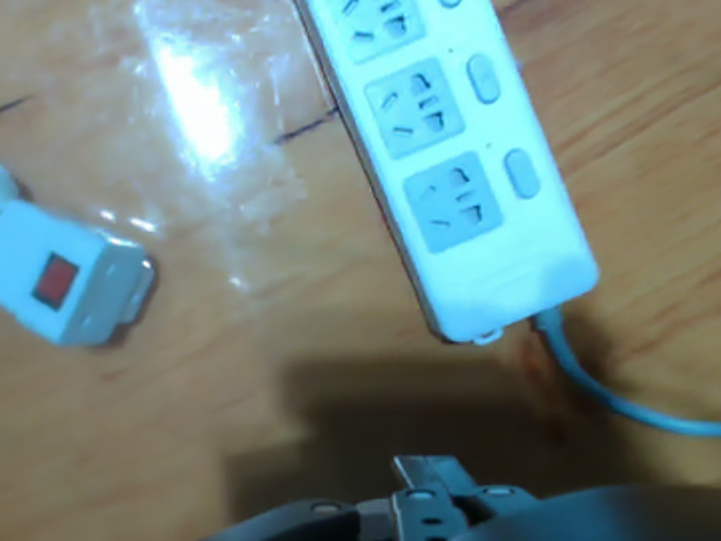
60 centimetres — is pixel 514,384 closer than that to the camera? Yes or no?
yes
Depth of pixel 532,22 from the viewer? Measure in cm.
Somewhere near 41.3 centimetres.
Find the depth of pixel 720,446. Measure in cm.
43.5 centimetres or so.
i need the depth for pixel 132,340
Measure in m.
Maybe 0.399 metres.
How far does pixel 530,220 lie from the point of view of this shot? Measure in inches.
15.2 inches from the camera.
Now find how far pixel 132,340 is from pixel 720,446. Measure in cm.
approx 27.3 centimetres
